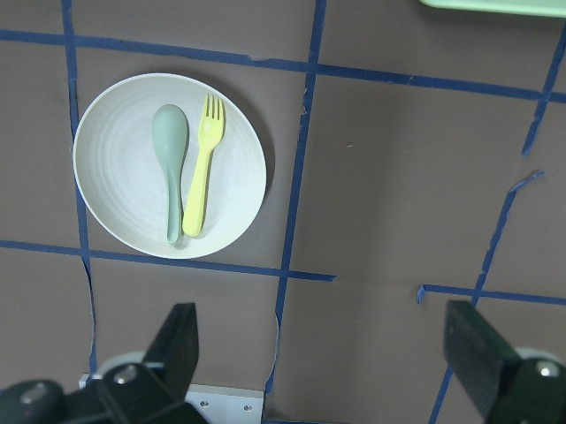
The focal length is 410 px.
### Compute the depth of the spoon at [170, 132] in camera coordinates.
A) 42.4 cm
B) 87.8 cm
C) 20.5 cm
A

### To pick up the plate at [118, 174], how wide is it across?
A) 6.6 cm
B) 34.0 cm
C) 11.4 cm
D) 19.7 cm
D

